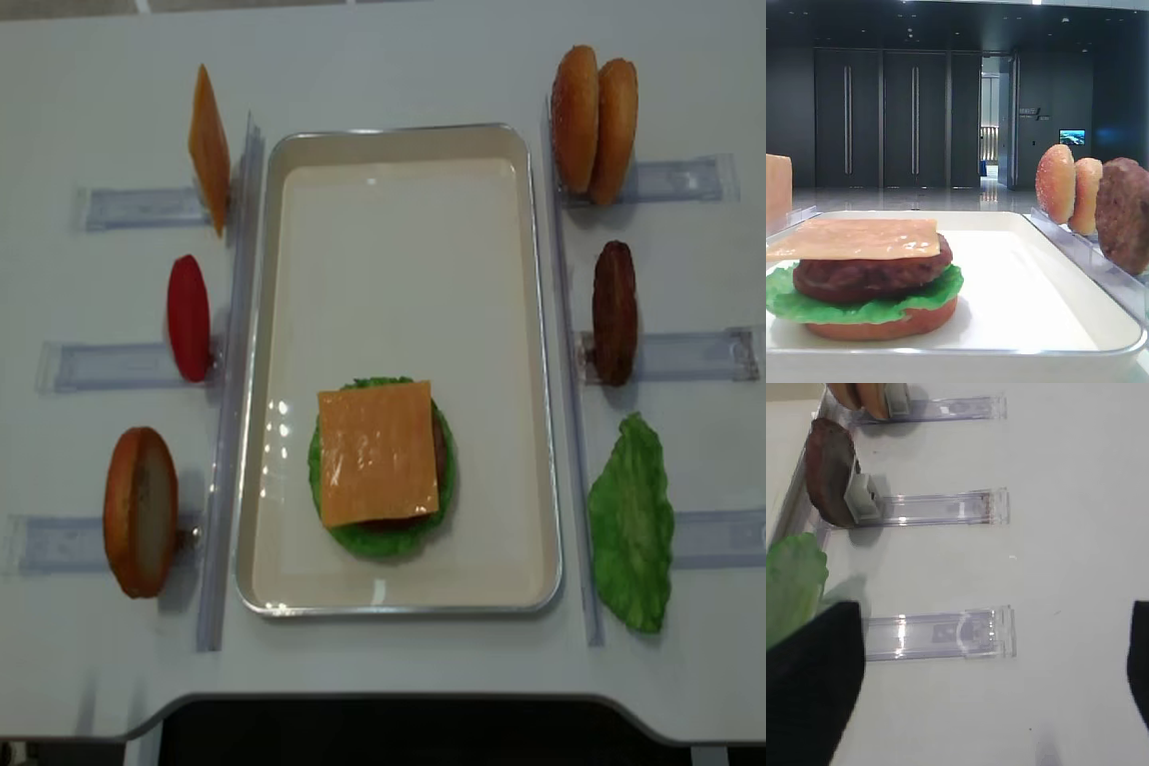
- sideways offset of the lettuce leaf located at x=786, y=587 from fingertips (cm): left: 13.1
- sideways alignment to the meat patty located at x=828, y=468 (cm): left: 12.9
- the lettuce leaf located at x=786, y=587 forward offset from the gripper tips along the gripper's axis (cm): 15.0
